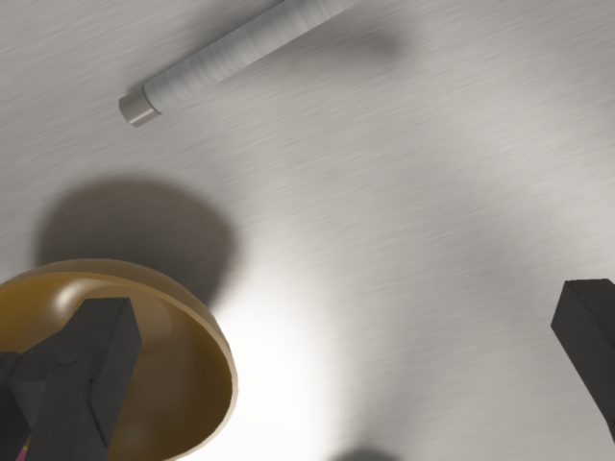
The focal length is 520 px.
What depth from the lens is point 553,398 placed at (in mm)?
328

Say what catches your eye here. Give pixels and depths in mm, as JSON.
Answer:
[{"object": "bowl", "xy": [170, 361], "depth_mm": 290}, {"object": "marker", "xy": [227, 57], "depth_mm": 198}]

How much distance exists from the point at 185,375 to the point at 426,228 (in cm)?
15.2

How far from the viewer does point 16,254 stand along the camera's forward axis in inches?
10.07

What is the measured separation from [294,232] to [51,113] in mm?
120

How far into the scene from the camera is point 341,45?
8.29 inches

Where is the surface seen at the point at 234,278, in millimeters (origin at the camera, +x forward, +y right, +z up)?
(269, -38, -25)

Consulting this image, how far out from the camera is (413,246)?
263 millimetres

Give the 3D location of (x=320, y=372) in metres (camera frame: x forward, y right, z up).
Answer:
(0.307, 0.008, -0.084)

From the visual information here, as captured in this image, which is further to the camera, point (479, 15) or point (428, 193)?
point (428, 193)

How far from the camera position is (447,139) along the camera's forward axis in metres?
0.234

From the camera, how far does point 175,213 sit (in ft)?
0.813

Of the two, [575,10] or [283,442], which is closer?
[575,10]

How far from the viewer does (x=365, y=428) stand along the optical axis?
1.102 ft

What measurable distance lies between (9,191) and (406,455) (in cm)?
29.0

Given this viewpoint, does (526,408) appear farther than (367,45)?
Yes

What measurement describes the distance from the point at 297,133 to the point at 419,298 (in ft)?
0.377

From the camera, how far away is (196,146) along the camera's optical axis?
0.756 feet
